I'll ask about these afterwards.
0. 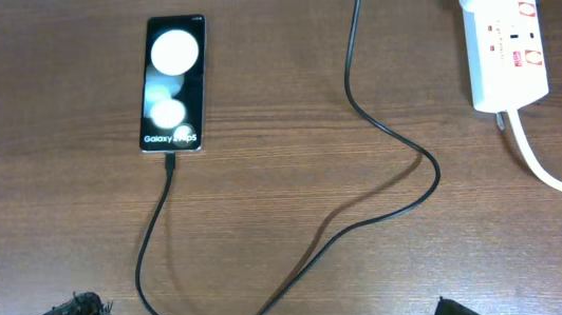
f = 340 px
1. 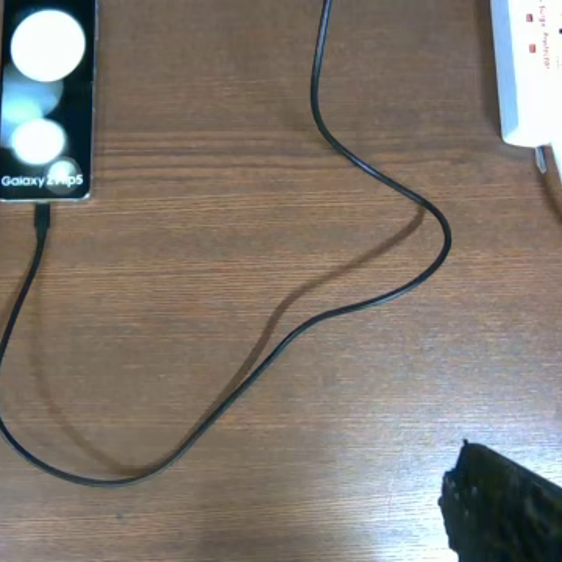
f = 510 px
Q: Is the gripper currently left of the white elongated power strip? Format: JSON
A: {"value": true}
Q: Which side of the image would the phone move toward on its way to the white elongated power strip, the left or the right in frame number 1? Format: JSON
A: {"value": "right"}
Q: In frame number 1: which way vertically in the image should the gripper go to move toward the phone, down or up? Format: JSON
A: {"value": "up"}
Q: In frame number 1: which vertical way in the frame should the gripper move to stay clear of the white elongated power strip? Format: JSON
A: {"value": "down"}
